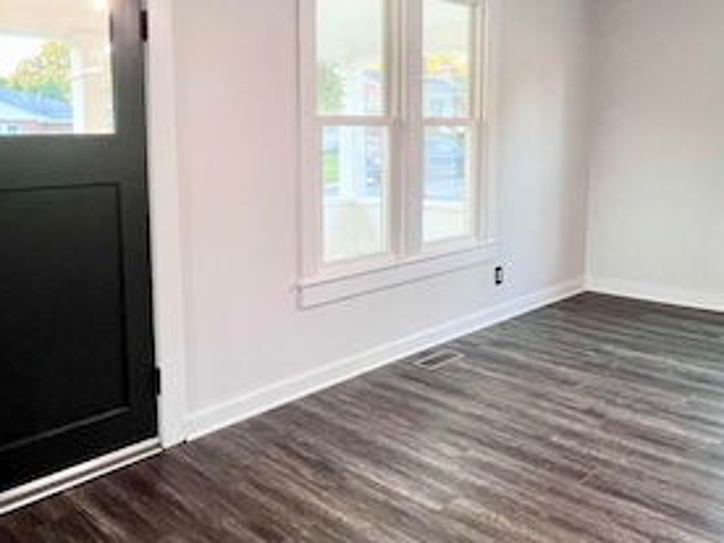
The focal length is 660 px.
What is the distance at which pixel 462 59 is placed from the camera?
14.1 ft

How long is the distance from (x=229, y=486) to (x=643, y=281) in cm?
400

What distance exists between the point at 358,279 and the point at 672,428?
1643mm

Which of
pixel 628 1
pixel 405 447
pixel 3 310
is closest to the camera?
pixel 3 310

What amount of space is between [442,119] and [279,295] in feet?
5.38

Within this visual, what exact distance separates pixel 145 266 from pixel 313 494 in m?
1.10

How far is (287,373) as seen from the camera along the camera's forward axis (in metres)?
3.39

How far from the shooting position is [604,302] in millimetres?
5330

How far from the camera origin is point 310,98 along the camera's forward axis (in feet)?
10.4

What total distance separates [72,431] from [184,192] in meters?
1.02

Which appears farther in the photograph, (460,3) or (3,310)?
(460,3)

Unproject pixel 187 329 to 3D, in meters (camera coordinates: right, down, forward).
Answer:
(-0.76, 0.22, 2.91)

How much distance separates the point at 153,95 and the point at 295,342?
56.1 inches

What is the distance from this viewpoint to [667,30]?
4937 mm

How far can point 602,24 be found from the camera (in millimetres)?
5251

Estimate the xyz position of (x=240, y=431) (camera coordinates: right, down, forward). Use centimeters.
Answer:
(-56, 69, 309)

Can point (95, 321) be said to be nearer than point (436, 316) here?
Yes

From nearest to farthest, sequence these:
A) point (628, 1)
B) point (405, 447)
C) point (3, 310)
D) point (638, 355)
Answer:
point (3, 310) → point (405, 447) → point (638, 355) → point (628, 1)

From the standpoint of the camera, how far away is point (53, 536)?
232 centimetres

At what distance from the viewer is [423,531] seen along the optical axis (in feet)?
7.80

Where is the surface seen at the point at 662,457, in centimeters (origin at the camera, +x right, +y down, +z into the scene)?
(121, 73, 285)

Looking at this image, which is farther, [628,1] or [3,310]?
[628,1]

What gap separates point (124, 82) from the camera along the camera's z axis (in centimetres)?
250
